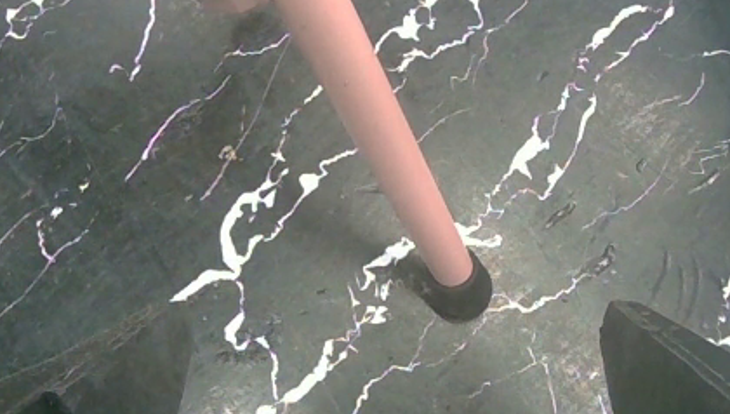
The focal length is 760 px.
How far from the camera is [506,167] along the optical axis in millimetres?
270

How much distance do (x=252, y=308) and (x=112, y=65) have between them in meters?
0.11

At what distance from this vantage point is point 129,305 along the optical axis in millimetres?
272

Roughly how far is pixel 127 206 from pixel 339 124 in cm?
8.3

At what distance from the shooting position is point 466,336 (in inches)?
10.18

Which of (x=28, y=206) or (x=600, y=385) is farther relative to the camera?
(x=28, y=206)

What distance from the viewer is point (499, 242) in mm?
265

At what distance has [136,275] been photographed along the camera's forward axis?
0.27 metres

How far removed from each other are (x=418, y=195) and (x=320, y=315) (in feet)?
0.30

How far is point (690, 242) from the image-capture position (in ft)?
0.85

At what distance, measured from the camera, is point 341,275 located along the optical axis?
0.877ft

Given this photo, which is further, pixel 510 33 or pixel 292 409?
pixel 510 33

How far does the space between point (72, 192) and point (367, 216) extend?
0.11 m

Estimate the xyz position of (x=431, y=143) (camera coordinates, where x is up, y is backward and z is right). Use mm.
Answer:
(23, -275, 25)

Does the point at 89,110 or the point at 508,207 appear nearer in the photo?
the point at 508,207

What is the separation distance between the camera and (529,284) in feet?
0.85

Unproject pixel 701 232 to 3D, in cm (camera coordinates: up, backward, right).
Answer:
(-0.9, -25.9, 11.8)

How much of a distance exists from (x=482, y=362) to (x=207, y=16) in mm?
167

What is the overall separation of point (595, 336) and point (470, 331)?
0.141 ft

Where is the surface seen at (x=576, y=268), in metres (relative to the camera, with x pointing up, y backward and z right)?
(-0.022, -0.260, 0.074)

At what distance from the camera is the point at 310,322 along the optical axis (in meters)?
0.27
